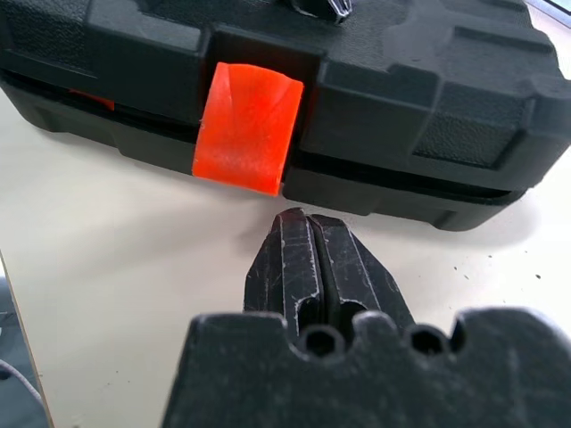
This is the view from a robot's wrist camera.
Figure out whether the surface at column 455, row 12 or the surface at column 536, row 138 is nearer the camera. surface at column 536, row 138
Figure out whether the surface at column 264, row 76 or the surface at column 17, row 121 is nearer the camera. surface at column 264, row 76
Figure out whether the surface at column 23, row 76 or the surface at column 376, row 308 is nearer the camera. surface at column 376, row 308
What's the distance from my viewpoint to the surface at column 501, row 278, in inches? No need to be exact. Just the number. 6
